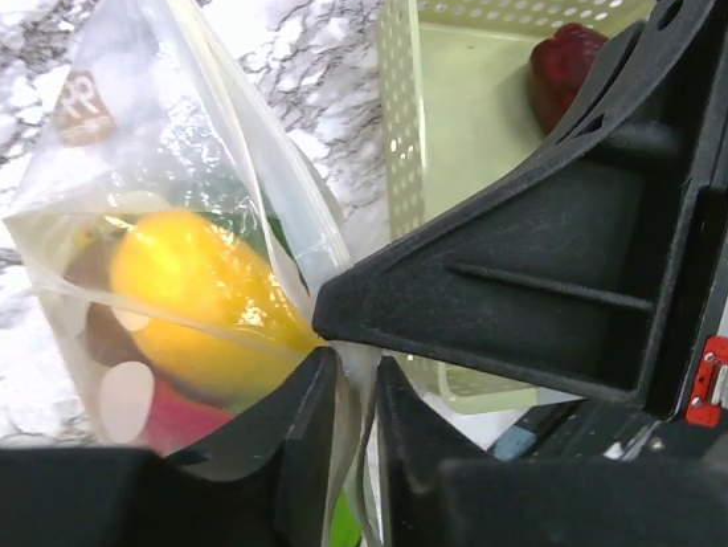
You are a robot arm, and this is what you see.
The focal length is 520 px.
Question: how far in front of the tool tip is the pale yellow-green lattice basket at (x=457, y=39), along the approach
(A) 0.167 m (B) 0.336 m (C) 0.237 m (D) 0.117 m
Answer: B

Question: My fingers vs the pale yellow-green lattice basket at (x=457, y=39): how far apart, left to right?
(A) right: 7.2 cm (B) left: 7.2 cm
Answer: A

